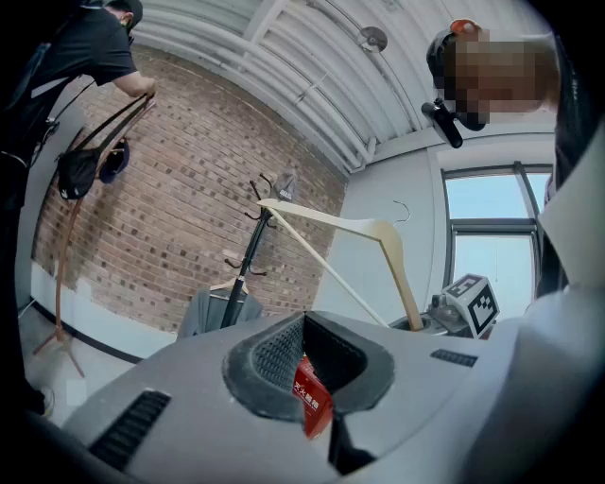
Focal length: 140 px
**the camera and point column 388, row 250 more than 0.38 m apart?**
Nope.

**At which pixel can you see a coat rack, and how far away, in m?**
column 248, row 260, 0.828 m

